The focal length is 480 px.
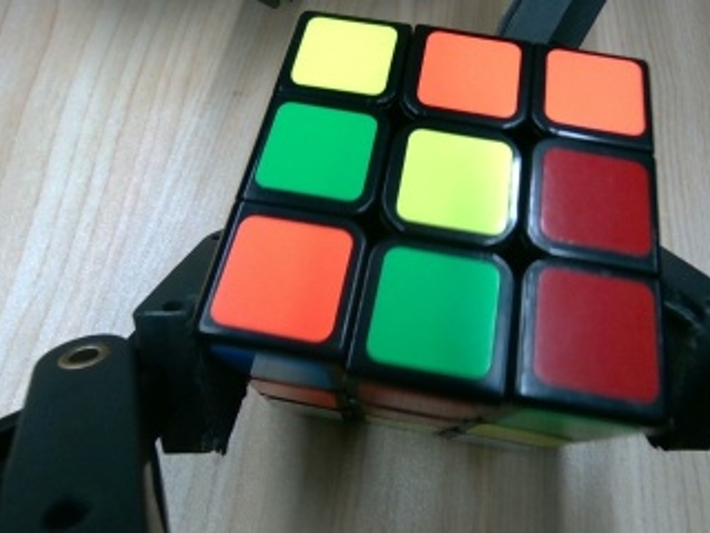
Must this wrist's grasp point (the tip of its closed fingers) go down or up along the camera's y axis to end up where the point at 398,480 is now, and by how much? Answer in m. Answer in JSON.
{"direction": "down", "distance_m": 0.043}

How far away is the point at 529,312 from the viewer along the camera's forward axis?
0.179 feet

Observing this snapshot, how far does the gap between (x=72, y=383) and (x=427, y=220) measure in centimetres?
4.7

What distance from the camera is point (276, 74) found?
0.149 metres

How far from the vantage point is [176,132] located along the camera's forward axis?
14.0cm

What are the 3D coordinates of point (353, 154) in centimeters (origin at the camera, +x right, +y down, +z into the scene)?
(0.0, -1.5, 6.4)

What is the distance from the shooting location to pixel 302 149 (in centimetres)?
6.5

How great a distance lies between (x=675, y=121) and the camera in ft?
0.457

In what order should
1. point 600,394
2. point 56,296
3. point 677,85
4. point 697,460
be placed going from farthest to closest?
point 677,85
point 56,296
point 697,460
point 600,394

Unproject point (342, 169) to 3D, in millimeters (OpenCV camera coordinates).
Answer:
(-1, -13, 64)

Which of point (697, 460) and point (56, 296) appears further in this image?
point (56, 296)

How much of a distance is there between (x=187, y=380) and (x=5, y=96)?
0.129m

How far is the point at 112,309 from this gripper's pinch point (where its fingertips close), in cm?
7.6

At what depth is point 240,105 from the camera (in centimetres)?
14.4

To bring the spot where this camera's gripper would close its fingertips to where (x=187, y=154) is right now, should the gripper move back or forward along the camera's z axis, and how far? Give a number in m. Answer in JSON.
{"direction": "forward", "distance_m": 0.026}

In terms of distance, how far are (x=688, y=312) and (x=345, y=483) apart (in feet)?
0.239

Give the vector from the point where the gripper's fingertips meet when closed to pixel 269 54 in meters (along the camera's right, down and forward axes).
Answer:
(-0.044, -0.068, 0.041)

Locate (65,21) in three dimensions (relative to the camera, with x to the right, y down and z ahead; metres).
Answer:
(-0.092, -0.078, 0.159)

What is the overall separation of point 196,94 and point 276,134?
0.093m

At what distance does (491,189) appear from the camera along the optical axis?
0.197 ft

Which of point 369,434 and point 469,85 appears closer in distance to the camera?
point 469,85

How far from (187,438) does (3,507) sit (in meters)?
0.028

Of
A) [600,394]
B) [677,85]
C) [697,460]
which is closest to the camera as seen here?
[600,394]

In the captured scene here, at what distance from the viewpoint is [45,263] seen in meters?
0.124

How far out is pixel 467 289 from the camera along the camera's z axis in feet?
0.183

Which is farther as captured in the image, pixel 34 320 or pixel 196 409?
pixel 34 320

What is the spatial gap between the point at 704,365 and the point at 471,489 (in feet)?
0.182
